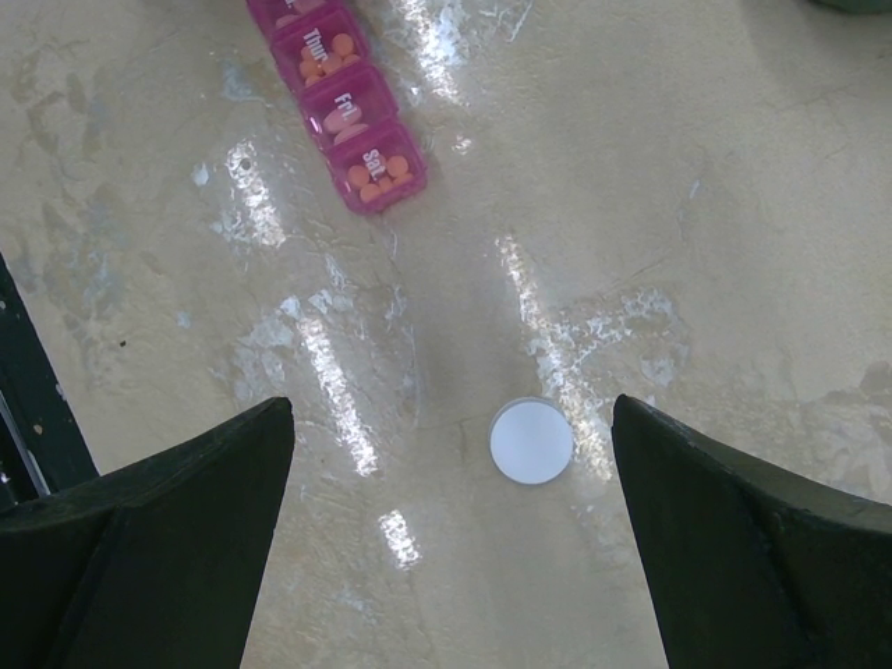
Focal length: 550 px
How wide is the small white round disc at (530, 441), for grasping purposes?
Answer: About 3.9 centimeters
For this image, determine the depth of the small white round disc at (530, 441).
Answer: About 25.4 centimeters
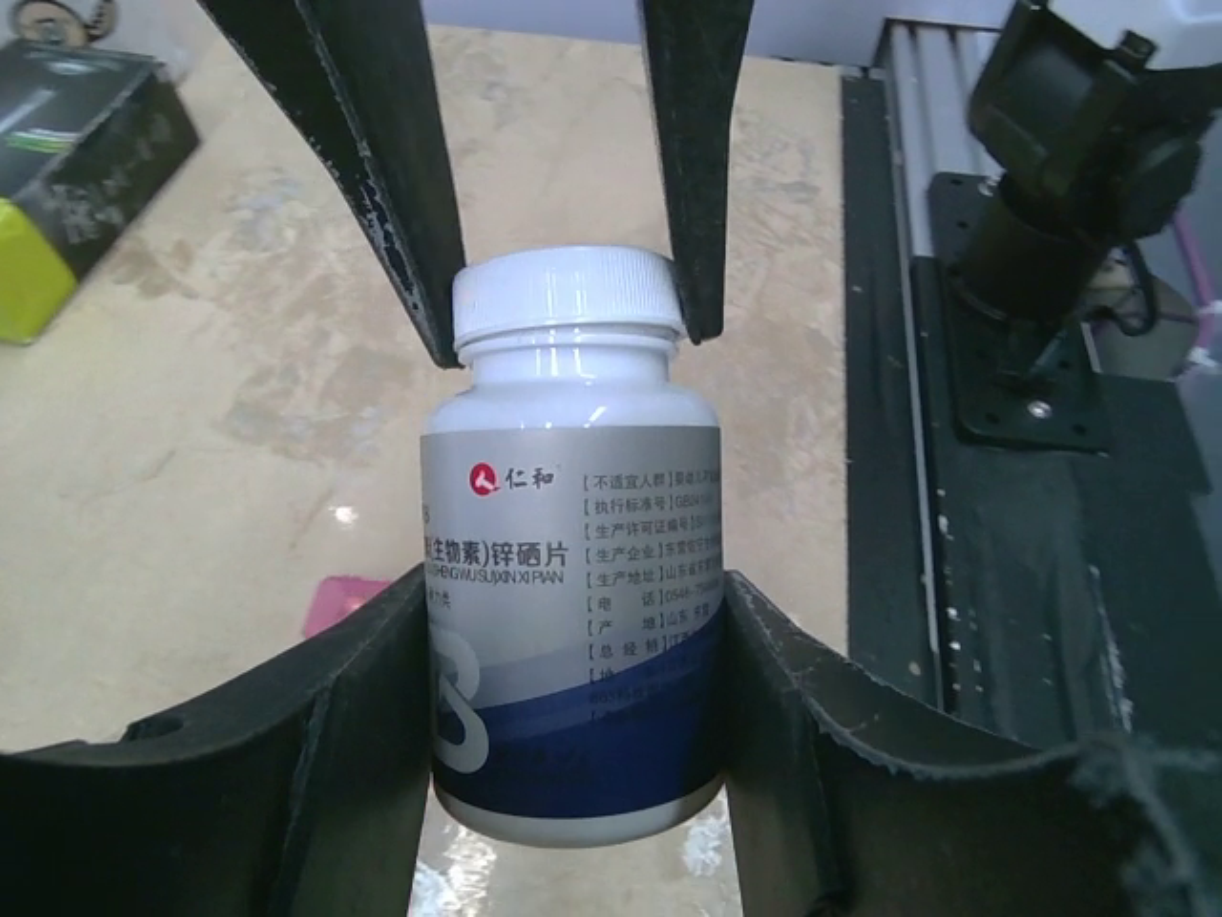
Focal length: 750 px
How wide is the white pill bottle at (575, 575), for grasping purposes?
Answer: About 4.6 centimeters
For this image, determine the depth of the white pill bottle at (575, 575).
Answer: About 10.5 centimeters
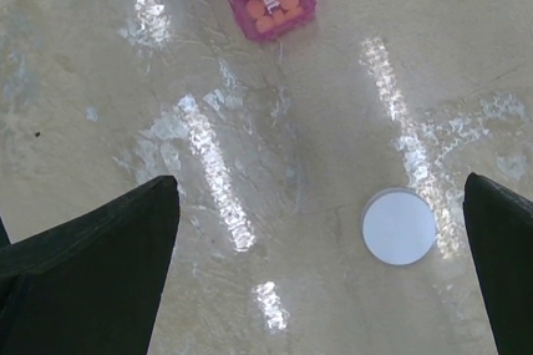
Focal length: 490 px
How wide is the white cap at (399, 227), for grasping purposes?
Answer: About 3.8 centimeters
For this image, determine the depth of the white cap at (399, 227).
Answer: About 25.6 centimeters
